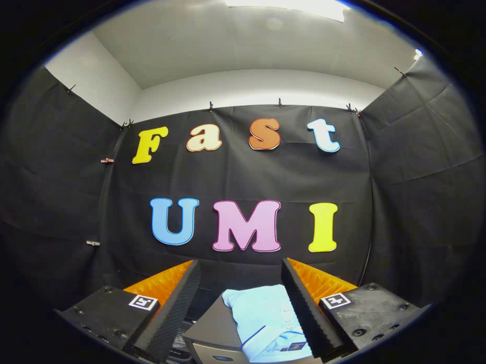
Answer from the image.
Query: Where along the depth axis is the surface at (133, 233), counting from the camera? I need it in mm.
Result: That's 881 millimetres.
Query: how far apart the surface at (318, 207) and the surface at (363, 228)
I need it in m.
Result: 0.331 metres
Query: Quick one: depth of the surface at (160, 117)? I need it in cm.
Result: Roughly 124.7 centimetres.
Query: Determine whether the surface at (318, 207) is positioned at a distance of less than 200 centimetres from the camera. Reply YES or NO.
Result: YES.
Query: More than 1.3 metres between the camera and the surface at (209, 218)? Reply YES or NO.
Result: NO.
